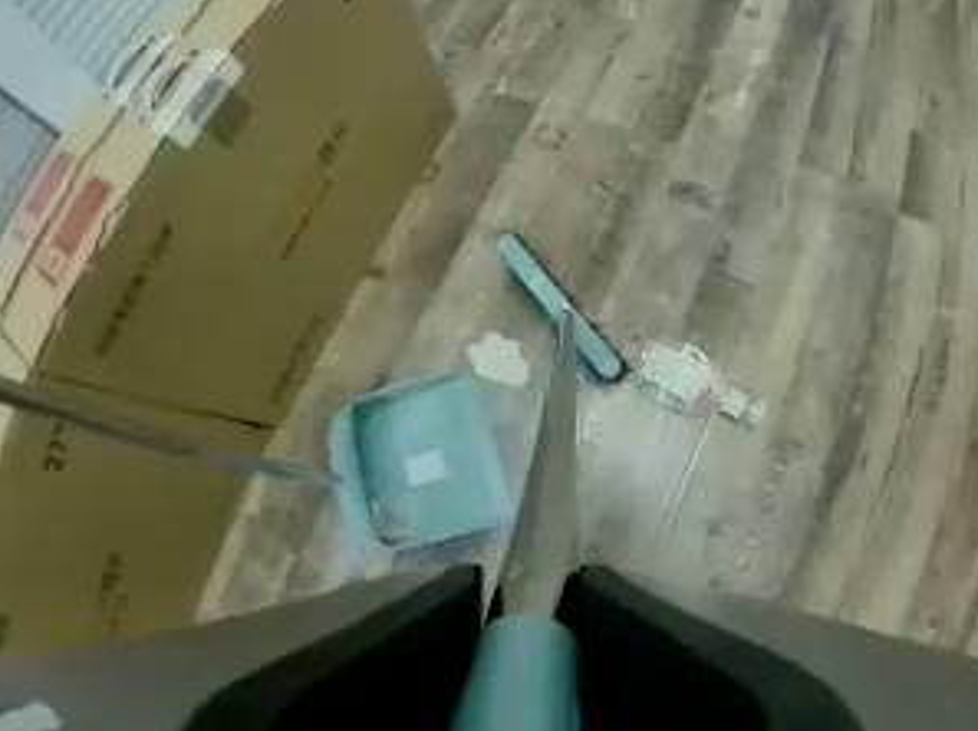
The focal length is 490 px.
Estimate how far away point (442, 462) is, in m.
0.722
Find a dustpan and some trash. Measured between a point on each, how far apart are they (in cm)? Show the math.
Dustpan: at (423, 469), depth ≈ 72.3 cm
Trash: at (689, 380), depth ≈ 71.0 cm
Difference across the image ≈ 42.1 cm
Depth difference = 72.3 - 71.0 = 1.3 cm
Distance = √(difference across the image² + depth difference²) = √(42.1² + 1.3²) = 42.1 cm
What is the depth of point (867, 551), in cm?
59.9
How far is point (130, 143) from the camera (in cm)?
43.3
